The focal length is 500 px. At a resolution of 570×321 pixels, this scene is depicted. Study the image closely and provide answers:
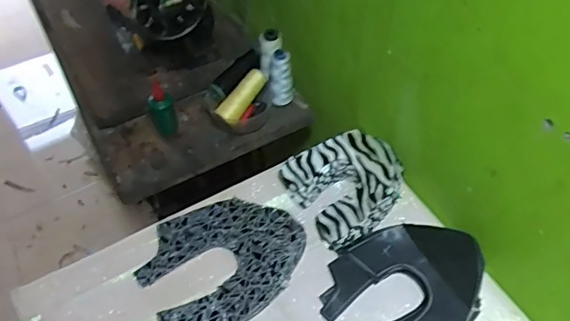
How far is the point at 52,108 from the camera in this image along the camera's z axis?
6.377ft

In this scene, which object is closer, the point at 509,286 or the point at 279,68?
the point at 509,286

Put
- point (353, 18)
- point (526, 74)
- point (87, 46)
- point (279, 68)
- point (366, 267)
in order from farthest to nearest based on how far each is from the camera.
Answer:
point (87, 46)
point (279, 68)
point (353, 18)
point (366, 267)
point (526, 74)

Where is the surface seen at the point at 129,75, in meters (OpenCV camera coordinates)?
(-0.303, -0.165, 0.965)

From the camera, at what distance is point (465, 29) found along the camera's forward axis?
0.577 metres

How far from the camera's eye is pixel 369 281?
0.710 meters

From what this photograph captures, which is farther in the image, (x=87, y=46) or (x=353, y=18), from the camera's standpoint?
(x=87, y=46)

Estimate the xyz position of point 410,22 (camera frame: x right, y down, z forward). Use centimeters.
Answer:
(16.8, -18.4, 66.2)

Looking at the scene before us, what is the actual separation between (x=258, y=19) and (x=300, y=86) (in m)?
0.266

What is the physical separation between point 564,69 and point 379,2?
0.298 m

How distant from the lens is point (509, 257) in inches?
26.70

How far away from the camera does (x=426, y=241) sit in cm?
70.7

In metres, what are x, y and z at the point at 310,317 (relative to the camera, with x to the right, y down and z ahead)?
(0.036, 0.218, 0.691)

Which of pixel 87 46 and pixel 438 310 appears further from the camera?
pixel 87 46

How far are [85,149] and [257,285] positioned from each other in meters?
1.237

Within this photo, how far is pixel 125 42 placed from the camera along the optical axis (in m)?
1.038

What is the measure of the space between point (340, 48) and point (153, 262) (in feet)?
1.528

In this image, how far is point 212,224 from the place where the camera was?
750 mm

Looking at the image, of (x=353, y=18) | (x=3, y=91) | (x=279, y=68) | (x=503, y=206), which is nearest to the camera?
(x=503, y=206)

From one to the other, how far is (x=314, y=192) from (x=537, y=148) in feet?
1.123

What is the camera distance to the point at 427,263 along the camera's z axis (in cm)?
69.7

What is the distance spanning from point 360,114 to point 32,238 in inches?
46.82

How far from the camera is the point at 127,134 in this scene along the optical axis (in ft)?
2.943
